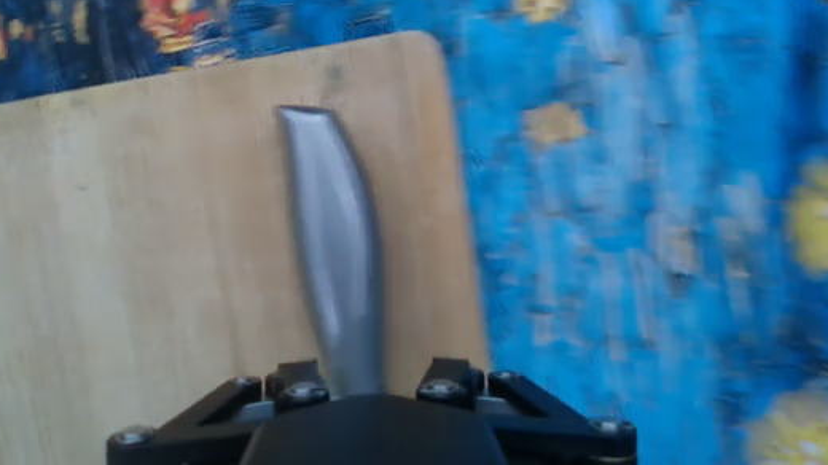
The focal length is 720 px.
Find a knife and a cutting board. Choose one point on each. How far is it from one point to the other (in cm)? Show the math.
Knife: at (330, 193), depth ≈ 25.9 cm
Cutting board: at (86, 260), depth ≈ 28.2 cm
Difference across the image ≈ 10.0 cm
Depth difference = 28.2 − 25.9 = 2.3 cm
Total distance = √(difference across the image² + depth difference²) = √(10.0² + 2.3²) = 10.3 cm
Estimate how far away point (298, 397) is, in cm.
13.3
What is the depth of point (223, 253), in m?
0.281
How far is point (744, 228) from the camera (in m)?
0.295
